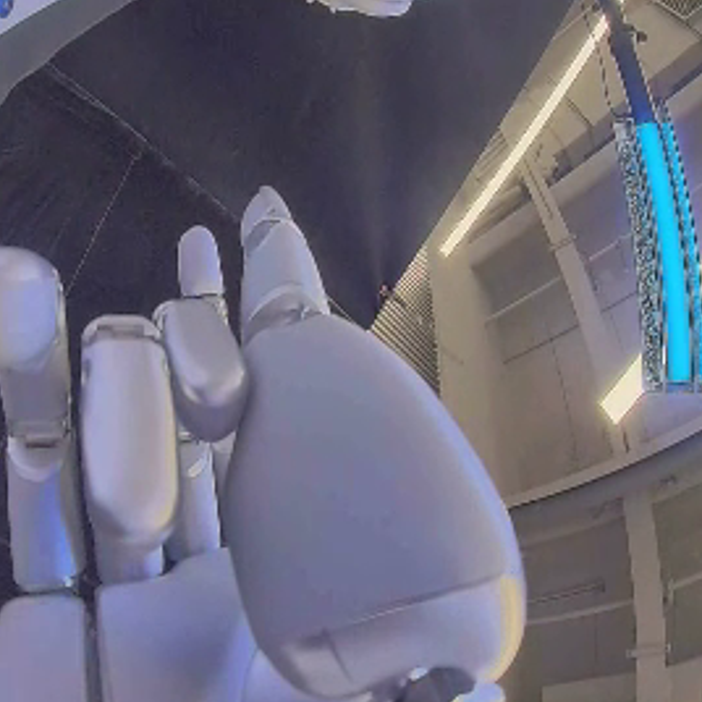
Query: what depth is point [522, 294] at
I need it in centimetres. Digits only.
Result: 292.3
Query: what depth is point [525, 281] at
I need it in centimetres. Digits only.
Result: 292.5
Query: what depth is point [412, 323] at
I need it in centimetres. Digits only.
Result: 183.7
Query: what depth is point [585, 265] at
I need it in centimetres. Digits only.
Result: 240.1
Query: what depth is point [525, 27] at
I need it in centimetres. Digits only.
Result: 105.0
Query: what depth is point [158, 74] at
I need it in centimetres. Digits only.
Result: 78.6
